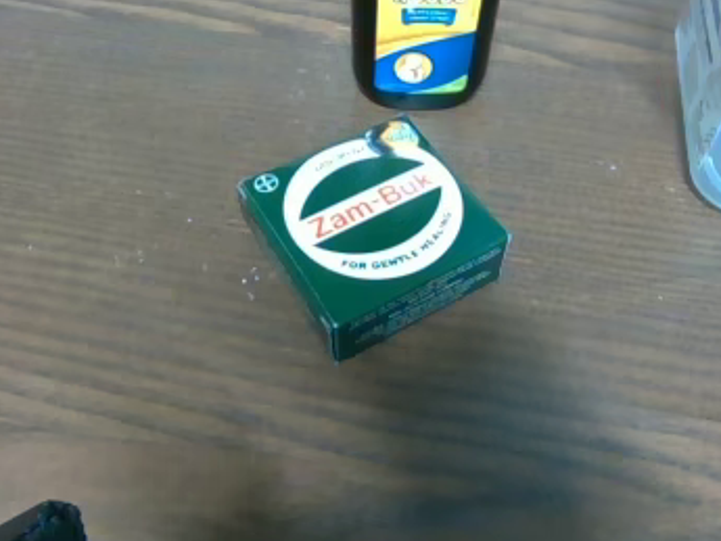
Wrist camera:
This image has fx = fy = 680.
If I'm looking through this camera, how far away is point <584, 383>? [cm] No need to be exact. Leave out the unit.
21
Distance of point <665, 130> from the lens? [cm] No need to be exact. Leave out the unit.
27
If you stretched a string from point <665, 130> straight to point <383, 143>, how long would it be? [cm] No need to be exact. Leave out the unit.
12
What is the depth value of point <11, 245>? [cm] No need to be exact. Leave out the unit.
24
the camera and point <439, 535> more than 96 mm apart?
Yes.
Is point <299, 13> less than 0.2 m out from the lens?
No.
